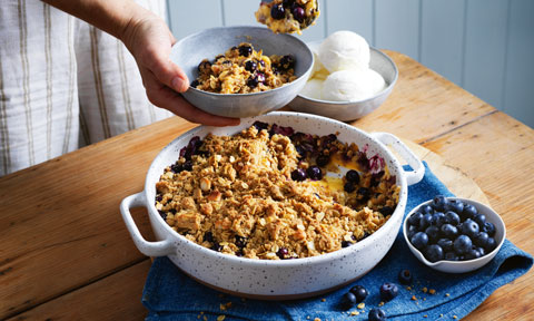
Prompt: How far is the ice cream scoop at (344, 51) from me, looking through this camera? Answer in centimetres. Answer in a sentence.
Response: From the viewpoint of this photo, the ice cream scoop at (344, 51) is 108.7 centimetres away.

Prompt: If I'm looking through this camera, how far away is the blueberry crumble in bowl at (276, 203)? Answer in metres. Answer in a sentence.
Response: The camera sees the blueberry crumble in bowl at (276, 203) at a depth of 0.835 metres.

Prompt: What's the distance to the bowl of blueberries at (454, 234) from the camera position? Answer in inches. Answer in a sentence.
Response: In this image, the depth of the bowl of blueberries at (454, 234) is roughly 32.1 inches.

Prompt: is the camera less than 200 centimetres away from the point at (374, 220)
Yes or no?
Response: Yes

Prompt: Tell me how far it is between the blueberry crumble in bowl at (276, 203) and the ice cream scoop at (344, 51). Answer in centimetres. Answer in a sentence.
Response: The blueberry crumble in bowl at (276, 203) and the ice cream scoop at (344, 51) are 32.7 centimetres apart.

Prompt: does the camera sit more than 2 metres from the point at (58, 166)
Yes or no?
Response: No

